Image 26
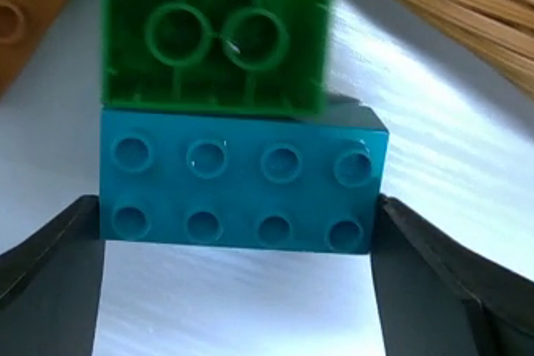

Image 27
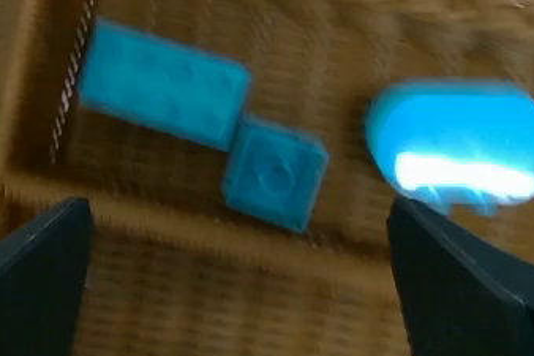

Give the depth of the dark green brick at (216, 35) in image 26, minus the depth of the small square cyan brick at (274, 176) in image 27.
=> -11 cm
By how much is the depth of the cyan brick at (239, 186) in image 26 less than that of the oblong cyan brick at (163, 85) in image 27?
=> 11 cm
